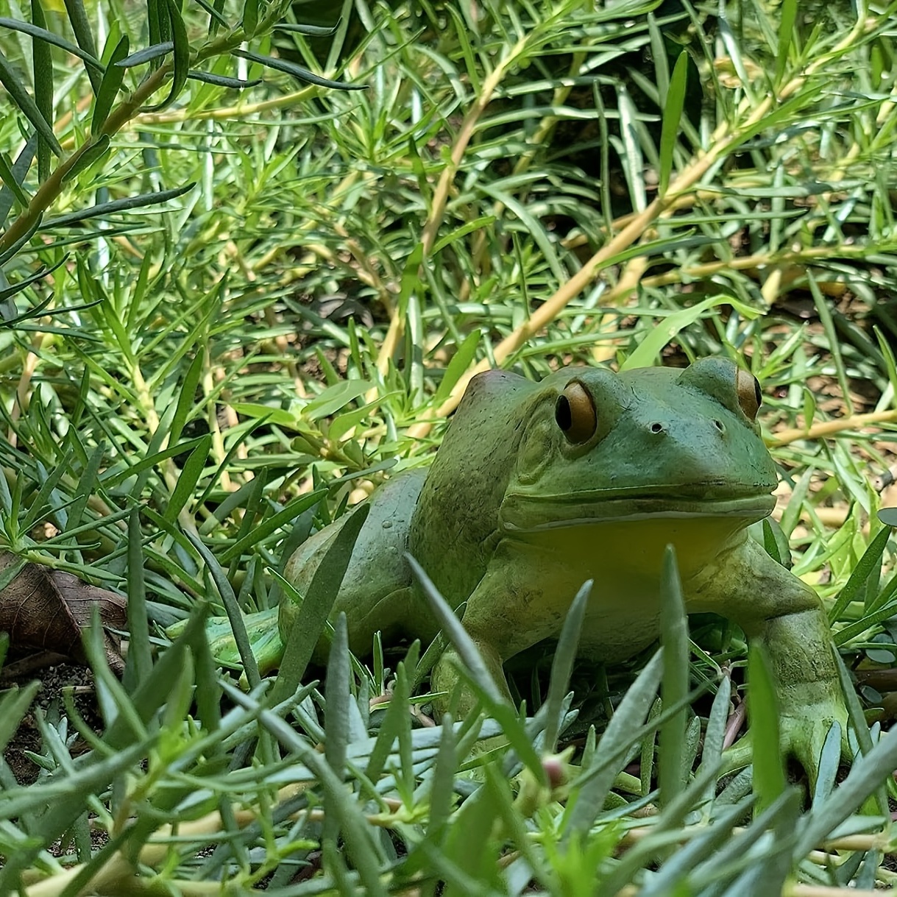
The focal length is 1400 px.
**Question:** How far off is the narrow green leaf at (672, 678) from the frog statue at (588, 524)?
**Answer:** 5.7 inches

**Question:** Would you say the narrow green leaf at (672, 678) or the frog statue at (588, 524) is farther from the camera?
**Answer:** The frog statue

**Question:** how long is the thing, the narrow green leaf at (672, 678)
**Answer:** 2.2 inches

